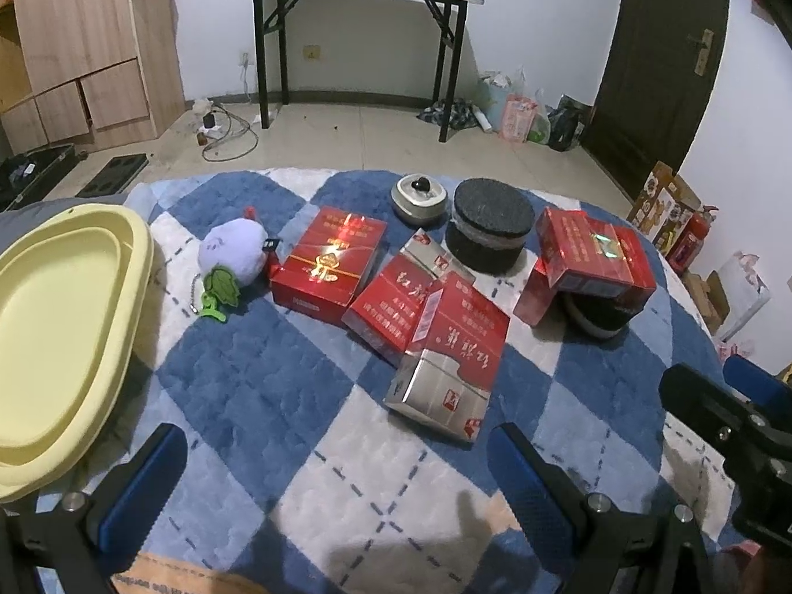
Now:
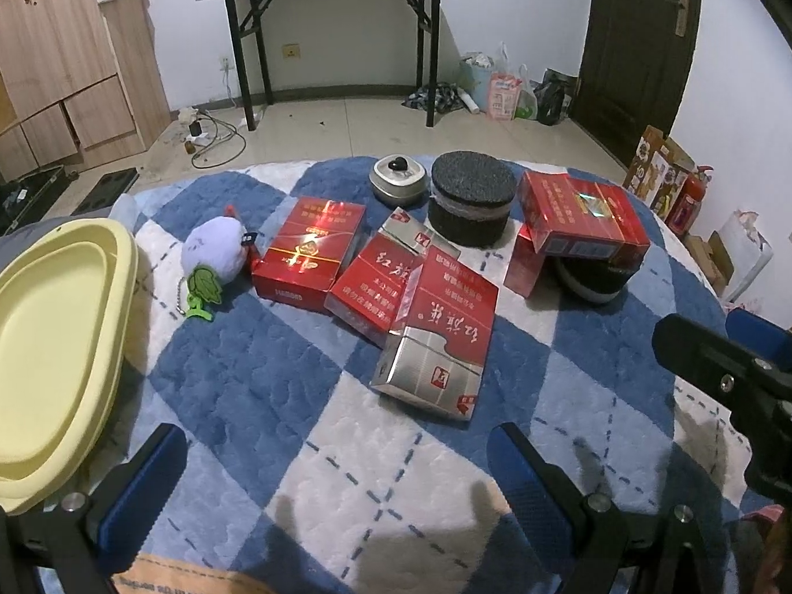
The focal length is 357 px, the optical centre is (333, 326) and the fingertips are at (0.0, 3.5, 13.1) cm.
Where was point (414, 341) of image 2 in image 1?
[431, 364]
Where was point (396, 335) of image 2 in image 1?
[412, 356]
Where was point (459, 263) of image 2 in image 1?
[475, 290]
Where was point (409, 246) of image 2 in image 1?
[429, 268]
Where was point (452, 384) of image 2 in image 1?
[462, 407]
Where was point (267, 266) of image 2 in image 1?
[287, 273]
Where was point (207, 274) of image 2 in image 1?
[226, 276]
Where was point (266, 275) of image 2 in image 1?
[285, 283]
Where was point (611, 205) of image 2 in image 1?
[623, 247]
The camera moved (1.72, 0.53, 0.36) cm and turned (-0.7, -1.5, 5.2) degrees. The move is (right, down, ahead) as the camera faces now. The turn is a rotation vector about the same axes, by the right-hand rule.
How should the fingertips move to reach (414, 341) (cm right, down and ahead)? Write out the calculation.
In image 1: (431, 364)
Lens distortion: small
Without the rotation = (431, 364) rotated by (0.7, 1.5, -5.2) degrees = (444, 350)
Shift in x = 444 - 414 = 30 px
Pixels from centre = 444 - 333 = 111 px
Depth = (focal length × move right - pixels from centre × move ahead) / shift = (357 × 1.72 - 111 × 0.36) / 30 = (614.04 - 39.96) / 30 = 574.08 / 30 = 19.1 cm
Right of the camera = (x - centre x) × depth / focal length = (414 - 333) × 19.1 / 357 = 4.3 cm
Down from the camera = (y - centre y) × depth / focal length = (341 - 326) × 19.1 / 357 = 0.8 cm
From the fingertips = (right, down, depth) - fingertips = (4.3, 0.8, 19.1) - (0.0, 3.5, 13.1) = (4.3, -2.7, 6.0) cm
If I closed now, would that point be between the fingertips? no
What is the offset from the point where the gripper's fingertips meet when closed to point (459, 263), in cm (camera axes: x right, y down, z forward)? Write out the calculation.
In image 1: (475, 290)
Lens distortion: too large to triangulate
Depth by eye ≈ 21.1 cm
Right of the camera ≈ 7.9 cm
Down from the camera ≈ -3.9 cm
From the fingertips = (right, down, depth) - fingertips = (7.9, -3.9, 21.1) - (0.0, 3.5, 13.1) = (7.9, -7.4, 8.0) cm
If I closed now, would that point be between the fingertips? no
